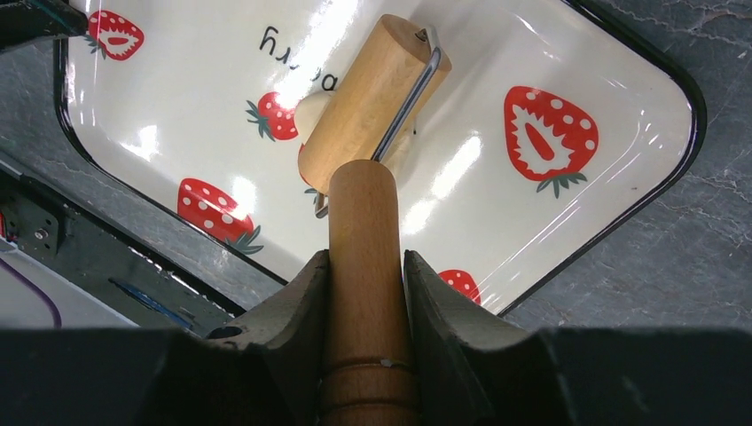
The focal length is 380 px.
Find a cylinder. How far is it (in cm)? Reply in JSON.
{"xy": [393, 58], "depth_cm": 16.7}
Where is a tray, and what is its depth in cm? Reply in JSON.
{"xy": [560, 128], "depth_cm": 20.8}
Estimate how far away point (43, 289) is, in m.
0.46
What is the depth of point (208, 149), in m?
0.28
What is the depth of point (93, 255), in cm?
38.9
